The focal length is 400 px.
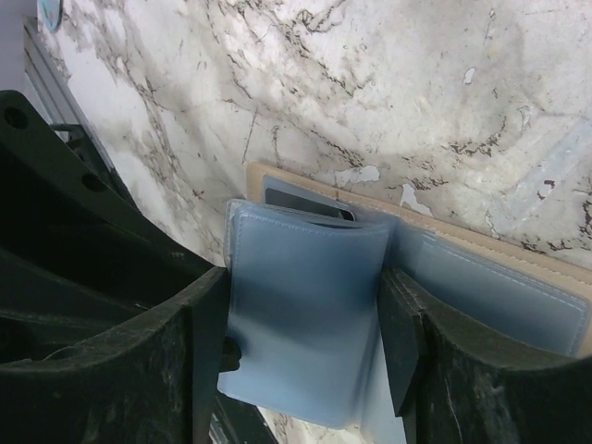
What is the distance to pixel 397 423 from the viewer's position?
15.1 cm

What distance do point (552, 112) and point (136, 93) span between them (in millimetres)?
279

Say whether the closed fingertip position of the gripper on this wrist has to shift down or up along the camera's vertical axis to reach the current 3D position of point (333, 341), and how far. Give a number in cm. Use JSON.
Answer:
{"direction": "down", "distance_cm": 2.4}

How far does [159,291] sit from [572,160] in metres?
0.156

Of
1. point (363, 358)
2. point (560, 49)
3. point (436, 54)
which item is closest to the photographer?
point (560, 49)

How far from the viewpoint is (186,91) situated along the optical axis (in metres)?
0.245

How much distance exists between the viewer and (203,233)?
26.0 cm

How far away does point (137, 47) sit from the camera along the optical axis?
28.7cm

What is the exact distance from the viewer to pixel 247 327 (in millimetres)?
149

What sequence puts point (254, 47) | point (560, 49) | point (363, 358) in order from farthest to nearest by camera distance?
point (254, 47) → point (363, 358) → point (560, 49)

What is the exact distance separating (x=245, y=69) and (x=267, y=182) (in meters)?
0.056

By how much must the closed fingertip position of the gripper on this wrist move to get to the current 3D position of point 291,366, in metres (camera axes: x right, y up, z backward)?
(-0.005, -0.035, -0.002)

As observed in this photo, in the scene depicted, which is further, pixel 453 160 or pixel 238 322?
pixel 238 322

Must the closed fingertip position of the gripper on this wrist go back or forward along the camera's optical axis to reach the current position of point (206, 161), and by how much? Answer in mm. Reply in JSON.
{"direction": "forward", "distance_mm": 93}

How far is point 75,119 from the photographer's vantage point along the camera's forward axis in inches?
16.66

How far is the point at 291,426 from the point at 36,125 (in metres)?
0.190

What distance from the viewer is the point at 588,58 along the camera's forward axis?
95mm

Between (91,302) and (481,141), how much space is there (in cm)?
13.6

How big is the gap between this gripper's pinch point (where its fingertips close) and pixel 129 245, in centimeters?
6.9

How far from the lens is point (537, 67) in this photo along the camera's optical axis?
103mm

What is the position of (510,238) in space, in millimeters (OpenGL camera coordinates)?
(65, -5, -116)

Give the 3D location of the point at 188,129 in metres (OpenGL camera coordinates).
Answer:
(-0.066, 0.057, -0.252)

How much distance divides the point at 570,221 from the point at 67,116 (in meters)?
0.479

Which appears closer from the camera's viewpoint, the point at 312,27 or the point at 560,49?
the point at 560,49

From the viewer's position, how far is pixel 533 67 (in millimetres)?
104

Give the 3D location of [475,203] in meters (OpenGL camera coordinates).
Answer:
(0.057, 0.006, -0.123)

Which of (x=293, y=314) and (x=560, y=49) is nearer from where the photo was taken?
(x=560, y=49)
